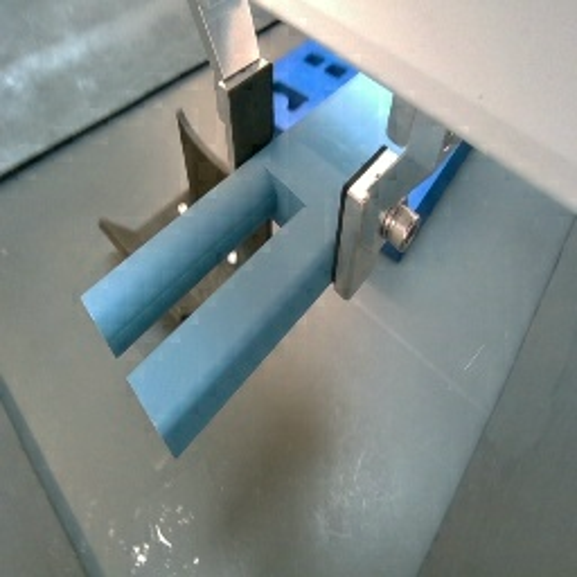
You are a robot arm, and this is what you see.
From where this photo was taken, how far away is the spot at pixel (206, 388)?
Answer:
10.2 centimeters
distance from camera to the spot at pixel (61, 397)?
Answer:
27.5 centimeters
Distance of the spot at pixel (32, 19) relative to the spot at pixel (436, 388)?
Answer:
53.8 centimeters
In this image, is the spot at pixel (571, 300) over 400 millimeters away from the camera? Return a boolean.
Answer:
False
